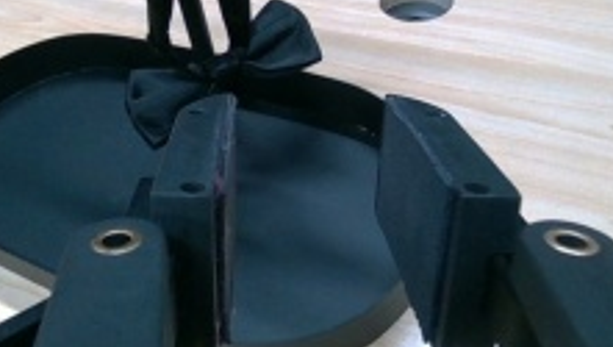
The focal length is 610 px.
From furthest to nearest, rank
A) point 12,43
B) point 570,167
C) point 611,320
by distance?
point 12,43 → point 570,167 → point 611,320

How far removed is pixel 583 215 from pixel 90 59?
0.304m

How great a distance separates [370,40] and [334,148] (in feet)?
0.327

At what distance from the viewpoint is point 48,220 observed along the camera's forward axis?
0.314m

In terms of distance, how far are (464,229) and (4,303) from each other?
271 mm

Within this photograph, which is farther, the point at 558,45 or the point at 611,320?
the point at 558,45

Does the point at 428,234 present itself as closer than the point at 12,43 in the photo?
Yes

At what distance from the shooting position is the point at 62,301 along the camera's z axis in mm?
60

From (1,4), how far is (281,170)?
0.322 metres

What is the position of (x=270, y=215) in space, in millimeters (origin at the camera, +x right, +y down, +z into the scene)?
(-18, 20, 301)

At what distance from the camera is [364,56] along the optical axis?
378 millimetres

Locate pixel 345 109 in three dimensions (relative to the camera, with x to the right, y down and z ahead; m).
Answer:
(0.020, -0.035, 0.325)

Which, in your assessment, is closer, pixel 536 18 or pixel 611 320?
pixel 611 320

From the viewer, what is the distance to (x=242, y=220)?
0.987 ft

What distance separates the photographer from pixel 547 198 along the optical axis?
0.295 meters

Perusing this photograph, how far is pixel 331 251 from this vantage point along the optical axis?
285mm

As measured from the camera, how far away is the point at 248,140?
1.103ft

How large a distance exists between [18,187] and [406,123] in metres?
0.299

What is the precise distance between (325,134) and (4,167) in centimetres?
19.0

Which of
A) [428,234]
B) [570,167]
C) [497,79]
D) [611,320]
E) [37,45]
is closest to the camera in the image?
[611,320]

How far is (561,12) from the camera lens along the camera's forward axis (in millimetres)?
387

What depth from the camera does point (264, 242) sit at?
0.956 feet

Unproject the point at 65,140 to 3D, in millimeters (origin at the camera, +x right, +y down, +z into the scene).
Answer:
(-146, -20, 354)
